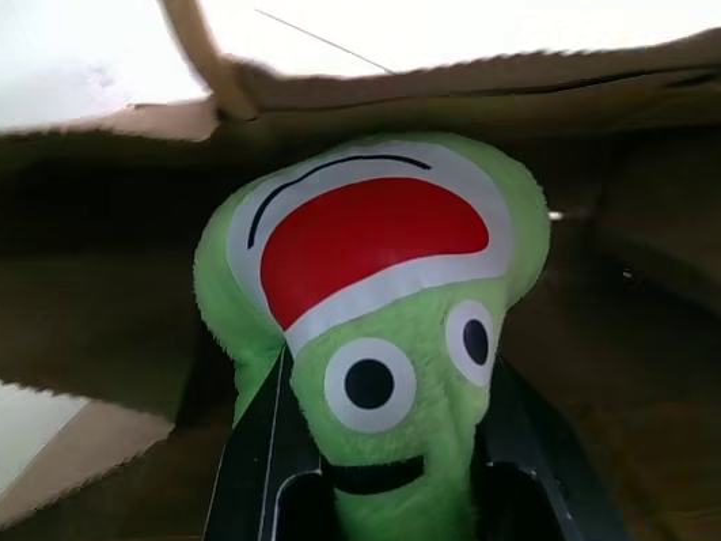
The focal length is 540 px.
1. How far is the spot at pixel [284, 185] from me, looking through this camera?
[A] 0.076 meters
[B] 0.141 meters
A
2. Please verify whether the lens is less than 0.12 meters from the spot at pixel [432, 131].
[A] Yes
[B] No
A
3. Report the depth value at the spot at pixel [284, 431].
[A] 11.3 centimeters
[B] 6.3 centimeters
B
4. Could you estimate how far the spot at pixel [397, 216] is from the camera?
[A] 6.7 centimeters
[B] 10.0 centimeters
A
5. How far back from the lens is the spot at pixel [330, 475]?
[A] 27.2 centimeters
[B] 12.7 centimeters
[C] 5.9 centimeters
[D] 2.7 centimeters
C
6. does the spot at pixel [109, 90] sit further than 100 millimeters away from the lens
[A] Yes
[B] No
A
